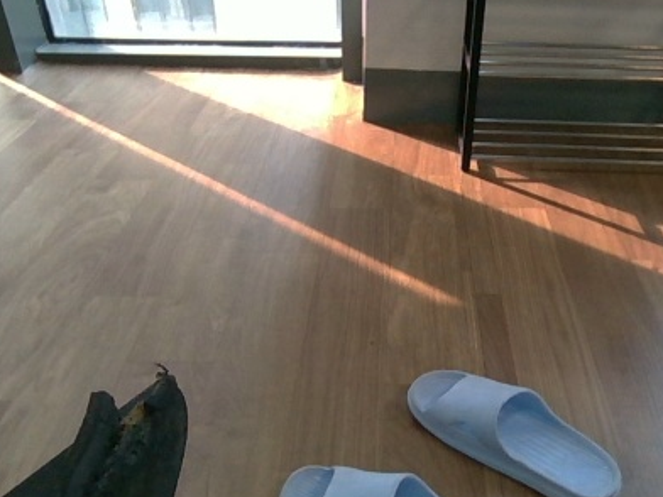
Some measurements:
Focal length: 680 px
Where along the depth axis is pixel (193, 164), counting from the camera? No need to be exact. Somewhere near 129 cm.
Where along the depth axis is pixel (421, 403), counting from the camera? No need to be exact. Somewhere near 74 cm.
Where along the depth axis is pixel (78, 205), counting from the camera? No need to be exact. Somewhere near 118 cm.
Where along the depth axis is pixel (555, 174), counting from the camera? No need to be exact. Somewhere near 119 cm.
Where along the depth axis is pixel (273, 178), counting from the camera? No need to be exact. Somewhere near 123 cm.
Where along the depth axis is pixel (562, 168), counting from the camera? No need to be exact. Somewhere near 121 cm.
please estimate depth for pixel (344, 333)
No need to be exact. The depth is 86 cm.
